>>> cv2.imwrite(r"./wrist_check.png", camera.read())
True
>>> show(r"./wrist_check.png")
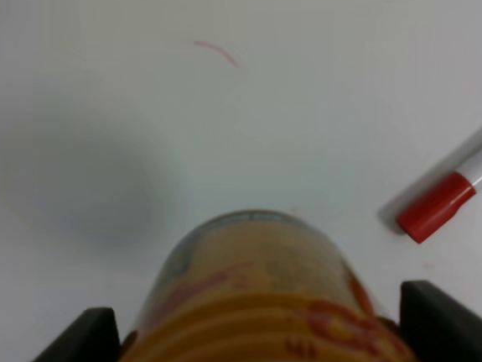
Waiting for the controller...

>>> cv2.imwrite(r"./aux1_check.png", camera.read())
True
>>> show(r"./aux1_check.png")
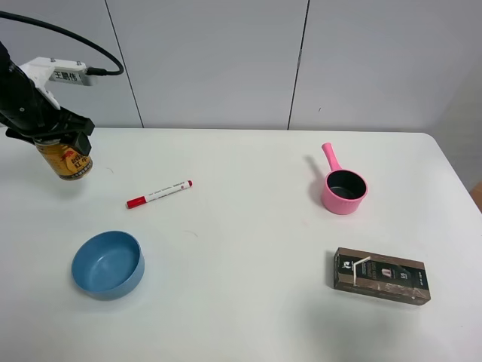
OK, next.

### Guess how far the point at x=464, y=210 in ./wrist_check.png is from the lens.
269 mm.

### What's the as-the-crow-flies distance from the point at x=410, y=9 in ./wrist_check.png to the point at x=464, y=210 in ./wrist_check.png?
109 mm.

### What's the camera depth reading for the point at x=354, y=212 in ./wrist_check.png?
271 mm.

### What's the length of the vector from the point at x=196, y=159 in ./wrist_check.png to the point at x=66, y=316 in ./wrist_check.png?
109 mm.

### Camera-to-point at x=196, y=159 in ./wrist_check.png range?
273 mm.

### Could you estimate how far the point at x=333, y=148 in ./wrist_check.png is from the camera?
270 mm.

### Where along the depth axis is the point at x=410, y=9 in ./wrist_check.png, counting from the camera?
269 mm.

